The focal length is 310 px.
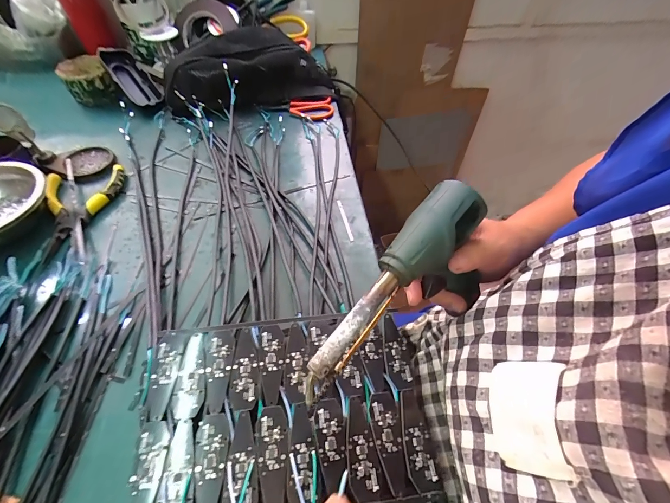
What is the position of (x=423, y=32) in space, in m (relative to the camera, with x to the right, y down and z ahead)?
(0.176, -0.438, 0.628)

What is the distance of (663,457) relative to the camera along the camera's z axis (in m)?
0.128

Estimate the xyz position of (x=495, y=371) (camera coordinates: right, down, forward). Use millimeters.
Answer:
(102, 77, 200)

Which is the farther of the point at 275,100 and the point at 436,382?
the point at 275,100

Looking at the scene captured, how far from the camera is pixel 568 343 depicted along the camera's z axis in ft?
0.591

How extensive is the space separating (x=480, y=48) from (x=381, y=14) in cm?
26.5

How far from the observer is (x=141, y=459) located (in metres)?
0.224

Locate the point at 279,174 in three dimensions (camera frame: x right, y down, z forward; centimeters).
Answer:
(-7.7, -10.7, 43.9)

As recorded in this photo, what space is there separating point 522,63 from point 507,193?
446 mm

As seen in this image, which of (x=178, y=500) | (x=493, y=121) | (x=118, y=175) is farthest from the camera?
(x=493, y=121)

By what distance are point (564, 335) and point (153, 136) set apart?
1.803 feet

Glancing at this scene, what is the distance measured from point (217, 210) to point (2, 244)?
23.6cm

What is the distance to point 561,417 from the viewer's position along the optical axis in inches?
5.93

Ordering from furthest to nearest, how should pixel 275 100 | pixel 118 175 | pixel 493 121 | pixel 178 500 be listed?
pixel 493 121 → pixel 275 100 → pixel 118 175 → pixel 178 500

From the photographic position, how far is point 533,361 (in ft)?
0.608

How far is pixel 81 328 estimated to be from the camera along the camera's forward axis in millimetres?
298

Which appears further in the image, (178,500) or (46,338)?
(46,338)

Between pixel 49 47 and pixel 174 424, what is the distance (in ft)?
2.372

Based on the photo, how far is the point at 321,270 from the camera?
34.1 cm

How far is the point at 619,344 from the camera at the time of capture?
0.151m

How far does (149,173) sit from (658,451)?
0.533 meters

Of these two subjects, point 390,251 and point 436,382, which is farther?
point 436,382

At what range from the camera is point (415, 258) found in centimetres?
21.3
